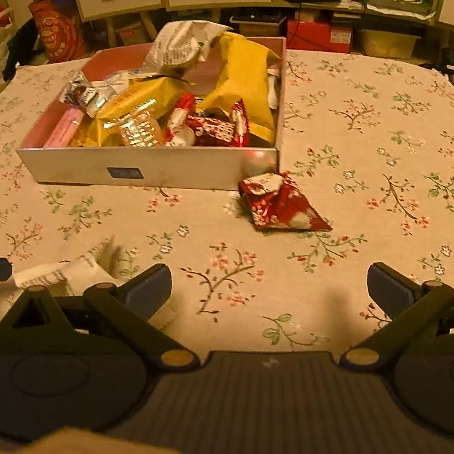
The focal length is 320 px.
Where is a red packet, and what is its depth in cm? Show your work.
Pixel: (277, 204)
Edges: (284, 229), (285, 174)
Span in the image = sqrt((285 - 284)**2 + (229 - 174)**2) = 55 px
True span ~ 4.0 cm
Depth = focal length * true span / span in the image = 320 * 4.0 / 55 = 23.3 cm
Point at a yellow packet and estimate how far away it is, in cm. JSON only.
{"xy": [242, 79], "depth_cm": 25.5}
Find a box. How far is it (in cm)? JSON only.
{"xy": [305, 35], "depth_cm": 99.2}
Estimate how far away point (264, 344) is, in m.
0.178
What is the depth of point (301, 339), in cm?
17.9
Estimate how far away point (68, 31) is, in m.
1.066
